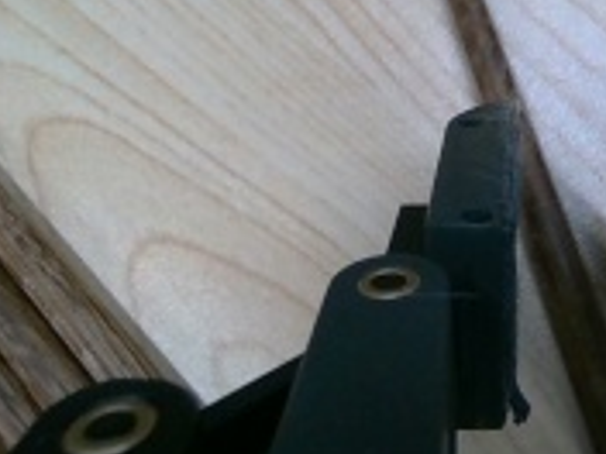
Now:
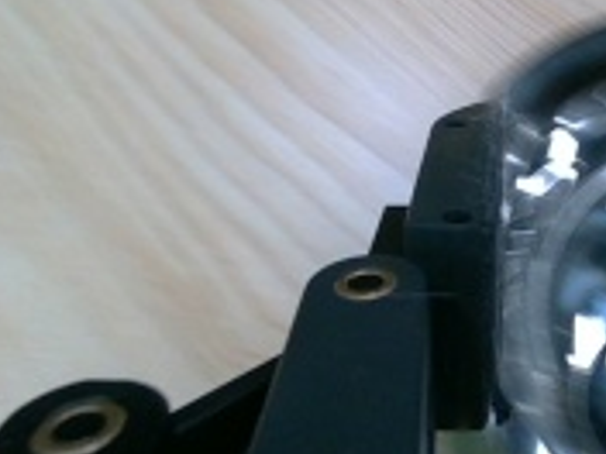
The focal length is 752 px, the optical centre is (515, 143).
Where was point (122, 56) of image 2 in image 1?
out of view
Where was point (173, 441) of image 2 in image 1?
on the gripper
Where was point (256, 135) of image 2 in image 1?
out of view
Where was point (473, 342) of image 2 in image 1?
on the gripper
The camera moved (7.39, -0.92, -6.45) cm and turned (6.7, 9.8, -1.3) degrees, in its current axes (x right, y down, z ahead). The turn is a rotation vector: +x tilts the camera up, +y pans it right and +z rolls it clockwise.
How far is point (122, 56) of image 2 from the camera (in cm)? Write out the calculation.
Match in image 1: out of view, so can't triangulate
Depth ≈ 21.2 cm
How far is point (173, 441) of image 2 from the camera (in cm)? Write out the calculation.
Match in image 1: it moves with the camera, so can't triangulate
Depth ≈ 5.8 cm
